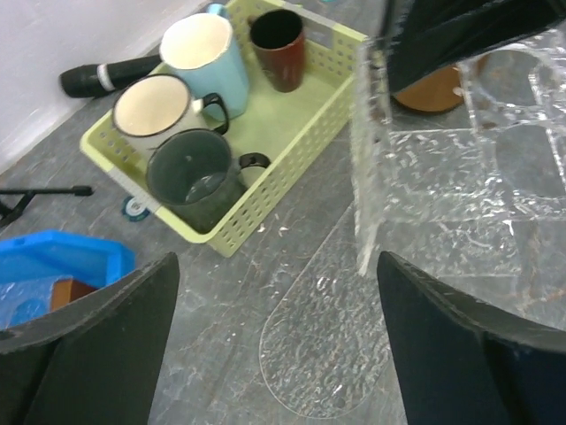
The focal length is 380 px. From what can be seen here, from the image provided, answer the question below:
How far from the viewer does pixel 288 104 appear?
19.81 inches

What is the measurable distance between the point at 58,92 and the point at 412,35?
561 millimetres

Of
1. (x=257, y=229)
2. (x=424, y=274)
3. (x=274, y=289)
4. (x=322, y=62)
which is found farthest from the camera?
(x=322, y=62)

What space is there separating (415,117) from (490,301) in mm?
229

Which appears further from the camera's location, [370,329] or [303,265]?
[303,265]

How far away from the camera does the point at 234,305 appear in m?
0.40

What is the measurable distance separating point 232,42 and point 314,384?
36.1cm

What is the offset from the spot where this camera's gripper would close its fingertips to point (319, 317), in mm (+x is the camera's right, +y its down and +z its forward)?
(39, 86, 234)

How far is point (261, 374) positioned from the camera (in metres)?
0.37

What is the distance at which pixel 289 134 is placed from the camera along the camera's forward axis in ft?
1.58

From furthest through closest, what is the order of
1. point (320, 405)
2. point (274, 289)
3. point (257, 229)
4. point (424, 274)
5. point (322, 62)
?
1. point (322, 62)
2. point (257, 229)
3. point (274, 289)
4. point (320, 405)
5. point (424, 274)

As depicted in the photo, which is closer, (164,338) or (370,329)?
(164,338)

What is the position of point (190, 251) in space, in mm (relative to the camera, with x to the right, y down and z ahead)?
(-106, 44, 437)

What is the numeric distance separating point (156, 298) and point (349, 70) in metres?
0.42

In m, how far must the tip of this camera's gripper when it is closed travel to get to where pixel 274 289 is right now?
0.26

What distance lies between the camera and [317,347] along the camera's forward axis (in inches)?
14.62

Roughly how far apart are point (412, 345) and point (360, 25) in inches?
21.36

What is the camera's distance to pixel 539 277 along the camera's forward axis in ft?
1.21

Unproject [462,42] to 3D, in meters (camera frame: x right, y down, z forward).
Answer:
(0.079, -0.075, 0.167)

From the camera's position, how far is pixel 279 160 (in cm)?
37.4

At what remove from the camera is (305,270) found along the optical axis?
0.41 metres

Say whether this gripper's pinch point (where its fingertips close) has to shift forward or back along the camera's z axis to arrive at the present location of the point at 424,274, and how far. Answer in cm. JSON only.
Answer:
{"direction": "back", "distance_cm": 3.5}

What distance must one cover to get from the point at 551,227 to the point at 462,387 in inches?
15.21

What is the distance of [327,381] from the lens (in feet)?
1.17

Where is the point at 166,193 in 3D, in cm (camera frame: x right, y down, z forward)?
(-12.0, -2.0, 39.4)

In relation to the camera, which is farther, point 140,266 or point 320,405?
point 140,266

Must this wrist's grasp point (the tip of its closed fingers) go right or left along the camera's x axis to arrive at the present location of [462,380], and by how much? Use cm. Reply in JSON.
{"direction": "right", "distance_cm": 4.0}
